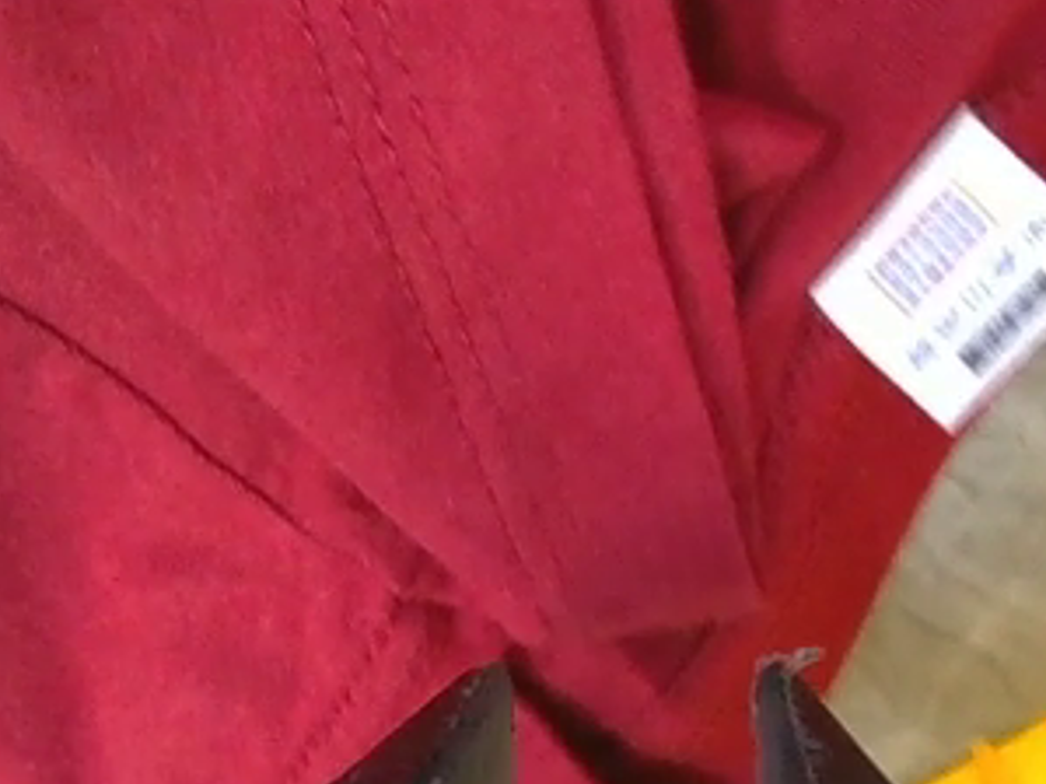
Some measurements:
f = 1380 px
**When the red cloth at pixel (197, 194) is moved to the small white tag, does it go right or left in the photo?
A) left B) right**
B)

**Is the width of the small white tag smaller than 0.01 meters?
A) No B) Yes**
A)

